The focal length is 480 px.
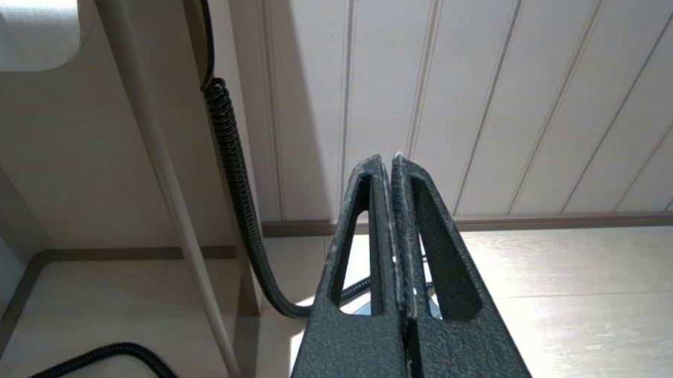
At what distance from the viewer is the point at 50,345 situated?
2.962ft

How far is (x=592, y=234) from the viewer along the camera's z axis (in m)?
1.062

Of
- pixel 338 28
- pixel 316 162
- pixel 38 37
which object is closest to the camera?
pixel 38 37

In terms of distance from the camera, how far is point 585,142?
87.4cm

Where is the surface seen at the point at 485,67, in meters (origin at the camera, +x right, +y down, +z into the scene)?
(0.235, -0.192, 0.740)

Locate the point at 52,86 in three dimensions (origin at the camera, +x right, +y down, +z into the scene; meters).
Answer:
(-0.423, -0.153, 0.715)

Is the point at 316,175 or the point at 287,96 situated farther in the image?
the point at 316,175

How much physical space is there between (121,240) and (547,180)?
0.911 m

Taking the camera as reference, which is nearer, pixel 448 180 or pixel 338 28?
pixel 338 28

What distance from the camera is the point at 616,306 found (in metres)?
0.950

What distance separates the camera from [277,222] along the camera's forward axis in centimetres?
104.8

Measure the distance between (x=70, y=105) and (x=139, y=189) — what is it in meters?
0.215

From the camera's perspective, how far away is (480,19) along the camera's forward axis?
675 mm

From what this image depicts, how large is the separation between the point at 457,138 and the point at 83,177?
2.254 feet

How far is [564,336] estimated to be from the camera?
914 mm

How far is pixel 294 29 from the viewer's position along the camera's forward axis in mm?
680

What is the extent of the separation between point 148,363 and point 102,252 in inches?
11.91

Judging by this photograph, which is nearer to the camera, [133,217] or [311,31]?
[311,31]

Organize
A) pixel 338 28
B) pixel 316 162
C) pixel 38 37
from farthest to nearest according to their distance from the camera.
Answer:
pixel 316 162
pixel 338 28
pixel 38 37

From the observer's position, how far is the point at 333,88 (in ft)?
2.518

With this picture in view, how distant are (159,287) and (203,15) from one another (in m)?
0.694

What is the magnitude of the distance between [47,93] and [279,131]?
1.174ft

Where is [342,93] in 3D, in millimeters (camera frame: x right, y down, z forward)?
(11, -157, 774)
